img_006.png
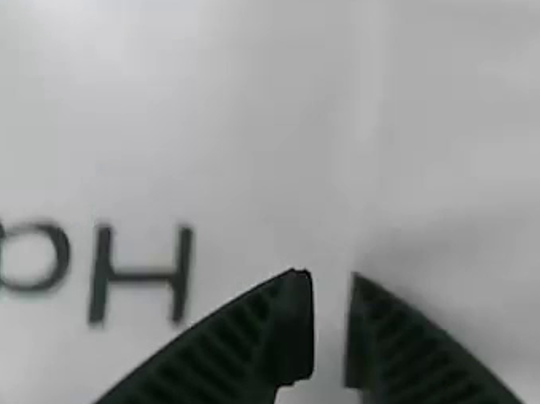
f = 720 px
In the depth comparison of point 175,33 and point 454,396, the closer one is point 454,396.
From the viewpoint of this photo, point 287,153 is 13.8 cm away.
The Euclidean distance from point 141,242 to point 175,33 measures 4.1 cm.
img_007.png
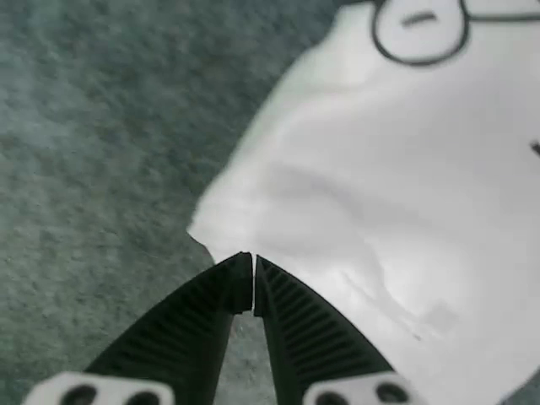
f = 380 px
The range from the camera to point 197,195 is 17.1 cm.
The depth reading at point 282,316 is 10.2 cm.
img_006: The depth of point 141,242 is 14.3 cm.
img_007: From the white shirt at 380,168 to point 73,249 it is 14.5 cm.
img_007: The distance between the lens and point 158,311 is 9.9 cm.
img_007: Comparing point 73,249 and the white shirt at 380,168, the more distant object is point 73,249.
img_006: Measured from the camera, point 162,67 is 13.6 cm away.
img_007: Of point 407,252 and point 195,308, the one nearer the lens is point 195,308.
